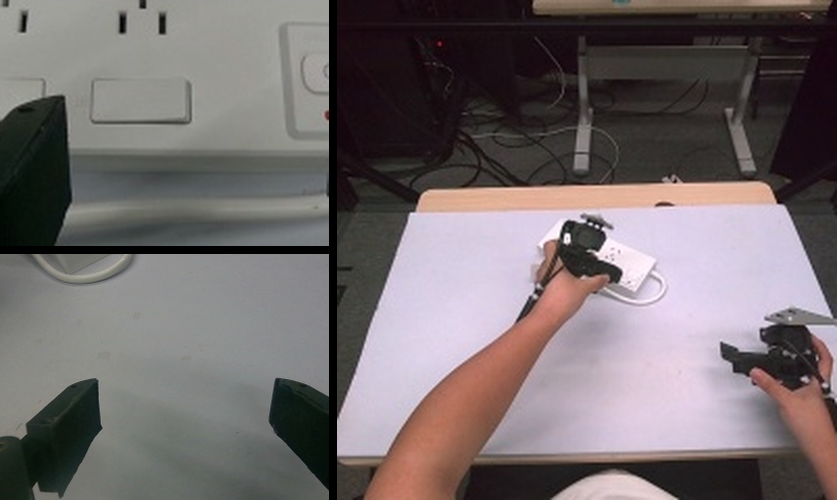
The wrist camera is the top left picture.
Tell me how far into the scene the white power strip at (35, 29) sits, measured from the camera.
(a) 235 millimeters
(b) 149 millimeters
(b)
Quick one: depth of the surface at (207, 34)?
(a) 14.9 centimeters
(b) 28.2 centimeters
(a)
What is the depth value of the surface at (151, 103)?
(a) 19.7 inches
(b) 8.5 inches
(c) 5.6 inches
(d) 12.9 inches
(c)
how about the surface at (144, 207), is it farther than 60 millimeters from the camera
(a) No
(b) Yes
(b)
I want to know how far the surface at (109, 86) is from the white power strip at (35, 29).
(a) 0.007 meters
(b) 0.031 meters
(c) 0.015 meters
(b)
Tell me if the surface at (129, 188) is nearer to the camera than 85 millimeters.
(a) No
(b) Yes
(a)
